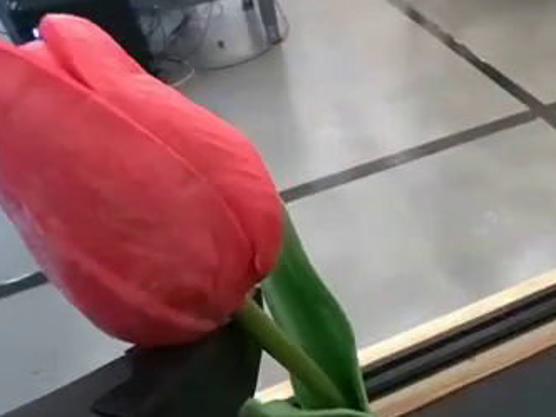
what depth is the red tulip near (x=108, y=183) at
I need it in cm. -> about 7.8 centimetres
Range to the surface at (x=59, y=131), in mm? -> about 78 millimetres
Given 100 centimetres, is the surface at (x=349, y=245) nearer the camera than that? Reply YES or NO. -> NO
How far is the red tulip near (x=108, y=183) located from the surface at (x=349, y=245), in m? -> about 1.755 metres
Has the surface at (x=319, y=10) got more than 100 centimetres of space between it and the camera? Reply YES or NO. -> YES
